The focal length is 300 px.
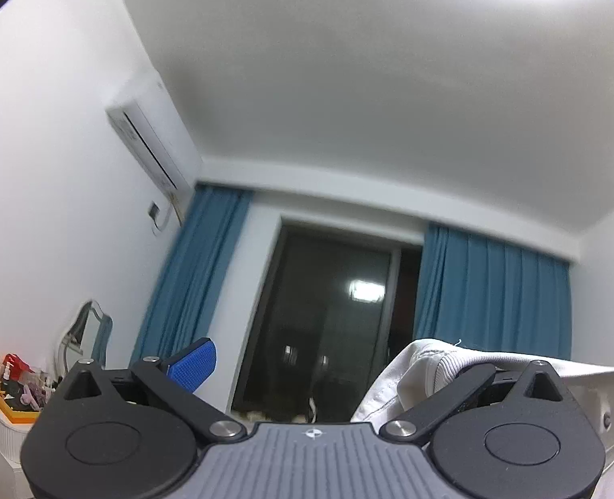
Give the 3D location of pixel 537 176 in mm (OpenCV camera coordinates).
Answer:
(1483, -508, 1484)

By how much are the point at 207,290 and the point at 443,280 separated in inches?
65.14

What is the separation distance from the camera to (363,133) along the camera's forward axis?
5.578 feet

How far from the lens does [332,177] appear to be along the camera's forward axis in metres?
2.115

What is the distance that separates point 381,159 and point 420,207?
445 mm

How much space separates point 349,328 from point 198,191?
5.214ft

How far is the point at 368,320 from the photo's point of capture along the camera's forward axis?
2.067m

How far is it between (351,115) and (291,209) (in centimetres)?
95.0

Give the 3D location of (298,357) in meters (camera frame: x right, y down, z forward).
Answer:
(-0.061, 0.747, 1.985)

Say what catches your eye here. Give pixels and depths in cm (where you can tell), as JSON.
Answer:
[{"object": "air conditioner", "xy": [147, 142], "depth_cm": 148.4}, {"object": "white garment", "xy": [424, 371]}, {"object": "dark window", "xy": [331, 323]}, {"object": "mirror", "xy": [86, 335]}]

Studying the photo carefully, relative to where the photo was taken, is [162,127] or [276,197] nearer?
[162,127]

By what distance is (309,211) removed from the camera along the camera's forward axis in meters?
2.306

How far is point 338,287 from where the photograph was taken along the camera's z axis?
7.128 feet

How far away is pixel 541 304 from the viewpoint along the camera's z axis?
5.811ft

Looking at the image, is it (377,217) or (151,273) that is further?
(377,217)

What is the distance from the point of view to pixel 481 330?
177.2cm

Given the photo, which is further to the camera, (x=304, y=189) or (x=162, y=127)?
(x=304, y=189)

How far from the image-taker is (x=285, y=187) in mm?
2108
